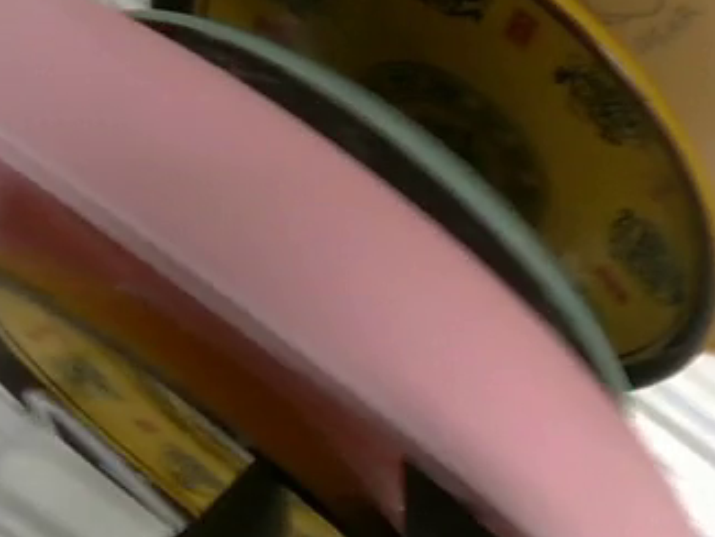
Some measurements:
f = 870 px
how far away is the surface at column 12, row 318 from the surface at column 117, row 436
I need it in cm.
3.8

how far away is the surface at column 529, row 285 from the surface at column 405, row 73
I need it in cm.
7.9

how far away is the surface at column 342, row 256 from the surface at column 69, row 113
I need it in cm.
3.1

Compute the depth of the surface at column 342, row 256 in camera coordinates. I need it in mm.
88

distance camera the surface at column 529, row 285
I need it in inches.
5.5

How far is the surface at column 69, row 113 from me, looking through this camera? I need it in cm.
8.8

